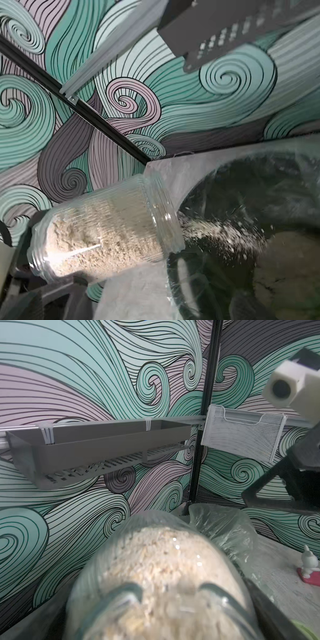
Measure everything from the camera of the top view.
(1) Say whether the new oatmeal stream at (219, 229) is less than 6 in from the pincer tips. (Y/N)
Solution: N
